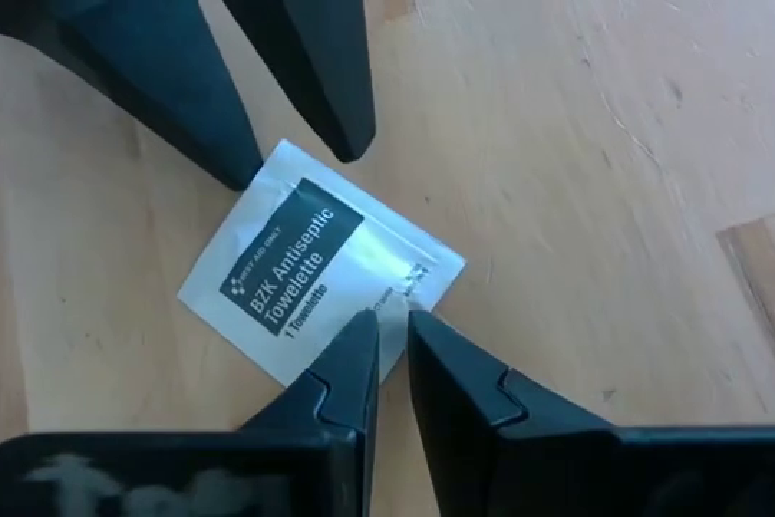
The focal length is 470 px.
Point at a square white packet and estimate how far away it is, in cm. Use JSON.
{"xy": [312, 257], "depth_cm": 11.7}
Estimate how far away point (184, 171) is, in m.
0.129
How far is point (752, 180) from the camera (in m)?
0.103
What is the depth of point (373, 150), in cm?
12.0
